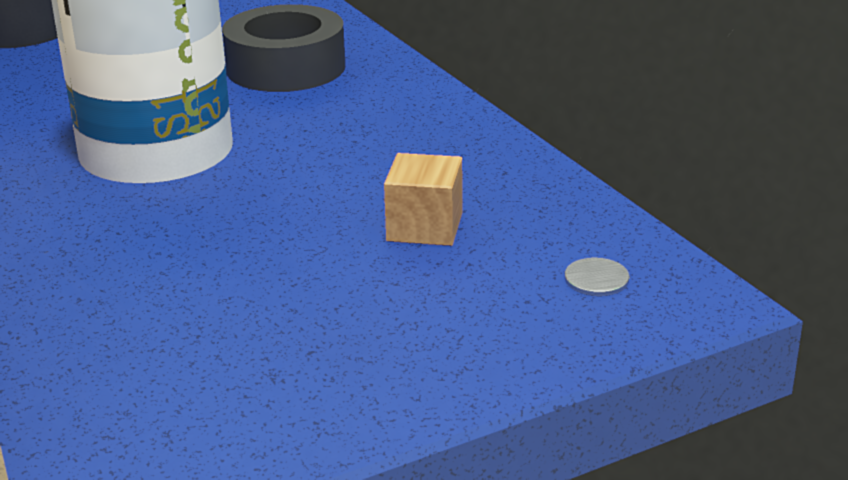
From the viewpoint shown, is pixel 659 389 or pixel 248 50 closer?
pixel 659 389

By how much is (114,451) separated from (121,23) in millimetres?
161

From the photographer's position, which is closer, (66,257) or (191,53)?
(66,257)

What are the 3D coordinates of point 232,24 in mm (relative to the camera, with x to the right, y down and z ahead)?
(-79, -89, 542)

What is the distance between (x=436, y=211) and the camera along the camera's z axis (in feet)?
1.355

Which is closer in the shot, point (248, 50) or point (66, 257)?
point (66, 257)

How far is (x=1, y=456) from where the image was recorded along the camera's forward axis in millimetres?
304

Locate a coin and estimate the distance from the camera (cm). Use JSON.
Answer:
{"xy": [596, 276], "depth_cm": 39.8}

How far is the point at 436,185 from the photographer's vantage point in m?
0.409

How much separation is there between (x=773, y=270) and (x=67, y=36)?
0.564 metres

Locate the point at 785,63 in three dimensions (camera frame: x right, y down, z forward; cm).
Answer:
(22.4, -11.0, 81.2)

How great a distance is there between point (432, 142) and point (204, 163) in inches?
3.30

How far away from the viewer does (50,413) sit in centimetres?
34.7

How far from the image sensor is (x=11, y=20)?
567 millimetres

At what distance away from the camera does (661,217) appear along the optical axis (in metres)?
0.975

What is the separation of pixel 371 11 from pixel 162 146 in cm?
91.9

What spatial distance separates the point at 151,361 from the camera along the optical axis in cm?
36.7

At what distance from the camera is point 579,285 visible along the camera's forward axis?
0.393 metres
